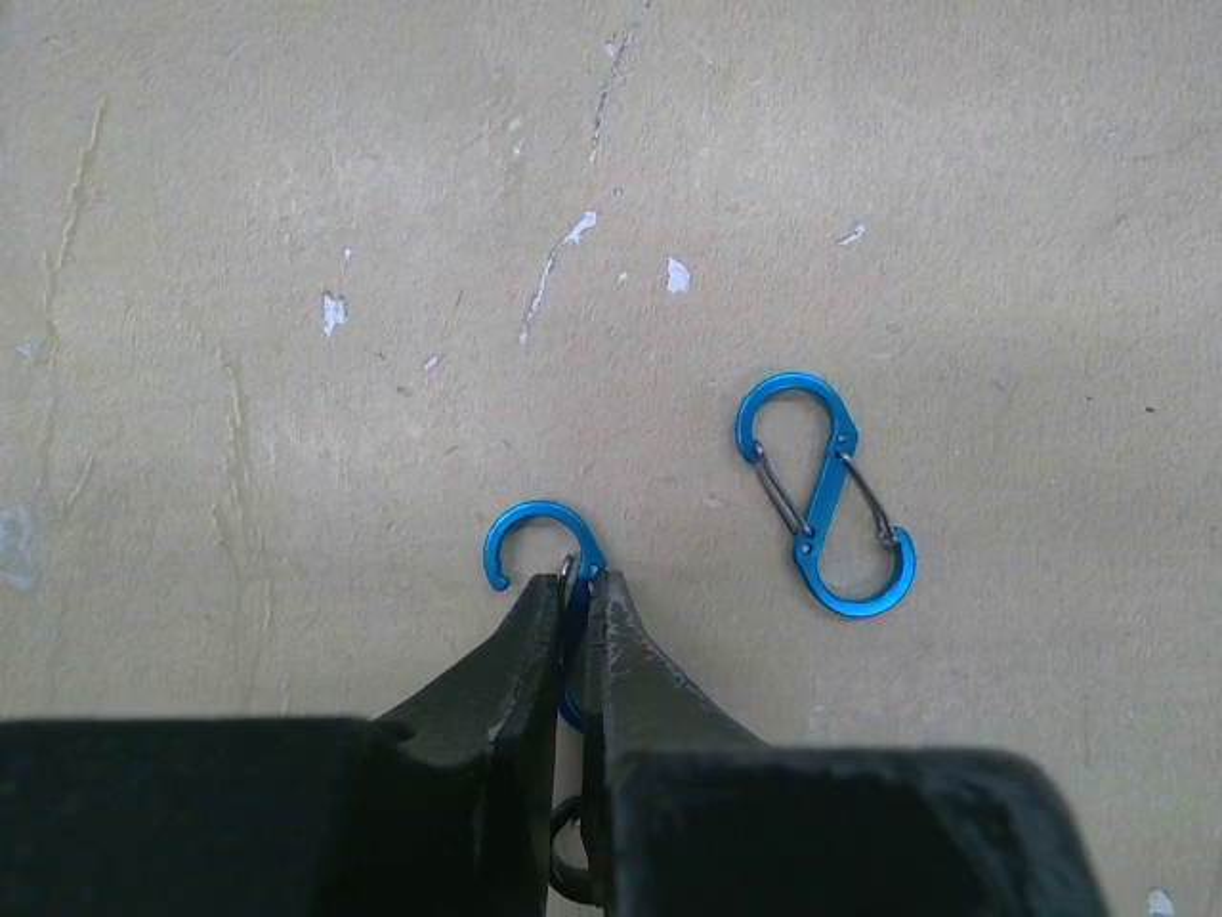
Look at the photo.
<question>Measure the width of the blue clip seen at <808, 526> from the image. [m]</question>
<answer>0.018 m</answer>
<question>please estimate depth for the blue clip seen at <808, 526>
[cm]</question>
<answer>14.7 cm</answer>
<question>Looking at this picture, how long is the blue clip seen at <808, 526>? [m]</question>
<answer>0.052 m</answer>
